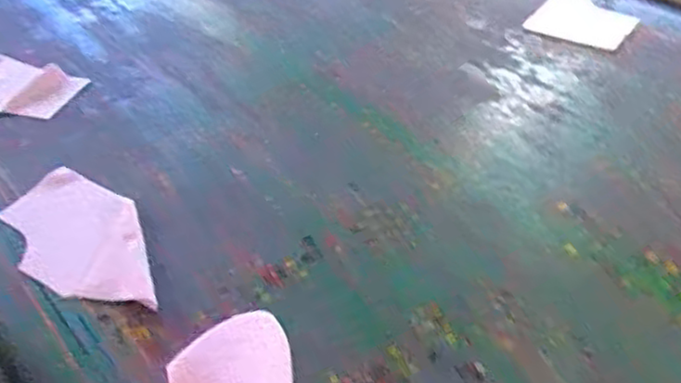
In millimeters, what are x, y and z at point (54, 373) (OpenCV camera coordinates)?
(-345, 219, 889)

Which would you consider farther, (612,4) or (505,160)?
(612,4)

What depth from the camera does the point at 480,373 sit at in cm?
76.8

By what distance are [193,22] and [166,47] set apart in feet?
0.280

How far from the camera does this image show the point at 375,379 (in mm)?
770

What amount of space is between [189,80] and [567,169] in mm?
633

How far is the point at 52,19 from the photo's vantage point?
145.6 cm

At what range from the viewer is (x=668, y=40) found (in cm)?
122.0

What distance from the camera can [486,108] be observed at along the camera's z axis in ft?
3.664

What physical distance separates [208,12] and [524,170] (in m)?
0.705

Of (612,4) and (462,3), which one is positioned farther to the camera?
(462,3)

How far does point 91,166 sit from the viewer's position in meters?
1.230

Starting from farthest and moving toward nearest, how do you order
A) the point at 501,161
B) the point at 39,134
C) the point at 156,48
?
the point at 156,48 → the point at 39,134 → the point at 501,161

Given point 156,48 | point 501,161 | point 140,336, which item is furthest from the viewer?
point 156,48

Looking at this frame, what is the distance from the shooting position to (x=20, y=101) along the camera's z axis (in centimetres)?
119.1

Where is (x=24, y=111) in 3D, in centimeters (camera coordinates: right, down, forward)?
(-51.2, -12.9, 118.5)

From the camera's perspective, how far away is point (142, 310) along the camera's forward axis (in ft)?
2.863

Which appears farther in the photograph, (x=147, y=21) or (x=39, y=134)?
(x=147, y=21)

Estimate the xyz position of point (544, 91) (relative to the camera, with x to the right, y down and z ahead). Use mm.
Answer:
(312, -153, 1136)

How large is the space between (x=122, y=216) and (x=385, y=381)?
0.413 m

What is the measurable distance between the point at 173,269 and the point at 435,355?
595mm

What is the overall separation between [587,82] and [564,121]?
0.098 meters

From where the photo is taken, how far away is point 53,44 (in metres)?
1.334
